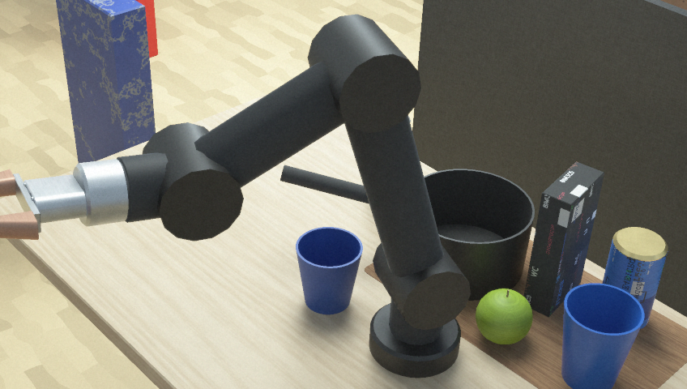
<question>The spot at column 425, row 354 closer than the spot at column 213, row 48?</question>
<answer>yep</answer>
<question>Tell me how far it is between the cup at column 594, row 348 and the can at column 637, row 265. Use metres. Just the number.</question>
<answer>0.14</answer>
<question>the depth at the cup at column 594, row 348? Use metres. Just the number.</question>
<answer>1.13</answer>
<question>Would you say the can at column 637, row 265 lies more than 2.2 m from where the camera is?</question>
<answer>nope</answer>
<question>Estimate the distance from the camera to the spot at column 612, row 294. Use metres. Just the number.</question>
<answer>1.18</answer>
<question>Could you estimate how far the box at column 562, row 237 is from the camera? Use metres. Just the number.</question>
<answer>1.22</answer>
